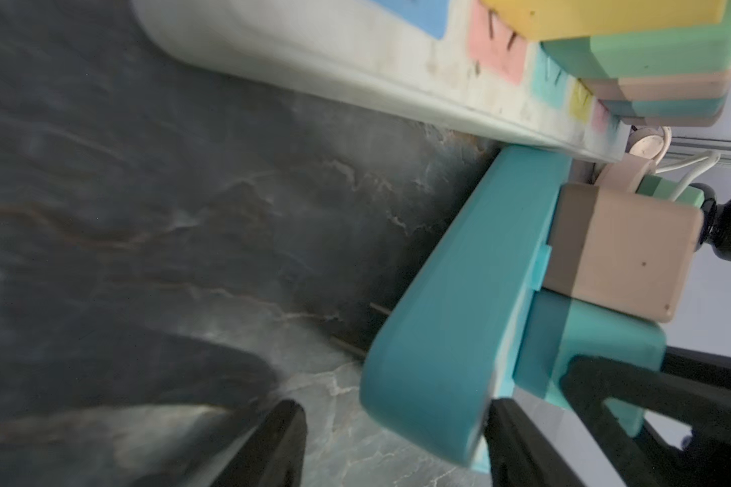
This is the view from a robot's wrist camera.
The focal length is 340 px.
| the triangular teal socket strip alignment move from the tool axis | right by 23 millimeters; up by 29 millimeters |
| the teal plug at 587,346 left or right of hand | right |
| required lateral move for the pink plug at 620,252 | right |
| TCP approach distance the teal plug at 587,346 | 29 millimeters |
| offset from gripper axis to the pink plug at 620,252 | right by 81 millimeters; up by 26 millimeters |
